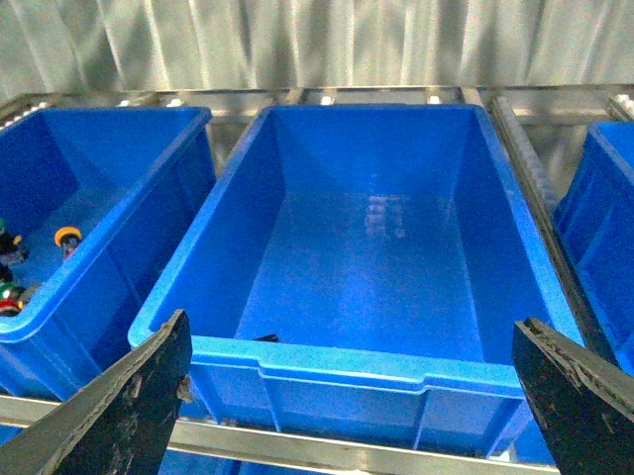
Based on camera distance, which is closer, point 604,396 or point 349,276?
point 604,396

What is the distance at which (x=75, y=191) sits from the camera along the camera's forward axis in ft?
2.75

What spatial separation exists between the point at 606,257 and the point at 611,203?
68 mm

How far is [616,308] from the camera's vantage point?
1.526 feet

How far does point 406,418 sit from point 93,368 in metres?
0.33

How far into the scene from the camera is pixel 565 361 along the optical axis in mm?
80

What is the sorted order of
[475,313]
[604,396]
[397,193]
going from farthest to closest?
[397,193]
[475,313]
[604,396]

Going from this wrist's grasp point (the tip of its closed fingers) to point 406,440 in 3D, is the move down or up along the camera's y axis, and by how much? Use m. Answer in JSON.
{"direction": "down", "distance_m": 0.171}

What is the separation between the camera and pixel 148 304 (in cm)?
36.0

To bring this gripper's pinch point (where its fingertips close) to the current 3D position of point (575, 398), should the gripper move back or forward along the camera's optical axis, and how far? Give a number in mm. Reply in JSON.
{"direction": "back", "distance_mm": 22}

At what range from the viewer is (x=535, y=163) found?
0.73 meters

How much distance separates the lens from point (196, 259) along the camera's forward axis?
16.49 inches

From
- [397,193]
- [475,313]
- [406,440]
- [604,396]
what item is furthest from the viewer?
[397,193]

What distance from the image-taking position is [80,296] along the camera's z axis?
404mm

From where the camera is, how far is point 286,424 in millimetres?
396

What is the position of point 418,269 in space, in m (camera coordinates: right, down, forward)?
(0.156, 0.042, 0.609)

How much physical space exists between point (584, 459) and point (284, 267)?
559mm

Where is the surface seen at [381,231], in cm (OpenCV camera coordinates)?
(11.2, -2.0, 68.6)

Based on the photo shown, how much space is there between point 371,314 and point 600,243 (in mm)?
310

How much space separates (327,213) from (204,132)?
0.26 metres

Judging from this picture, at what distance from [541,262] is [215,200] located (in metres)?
0.36

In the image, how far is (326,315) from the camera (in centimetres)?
54.9

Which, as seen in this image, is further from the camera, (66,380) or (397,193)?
(397,193)

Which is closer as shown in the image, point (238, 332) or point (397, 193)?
point (238, 332)

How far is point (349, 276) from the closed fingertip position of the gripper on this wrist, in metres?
0.51

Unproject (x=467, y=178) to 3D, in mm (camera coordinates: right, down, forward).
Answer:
(246, -105, 647)

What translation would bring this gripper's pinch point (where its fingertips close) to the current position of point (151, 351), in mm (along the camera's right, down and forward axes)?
(-42, 0, -19)
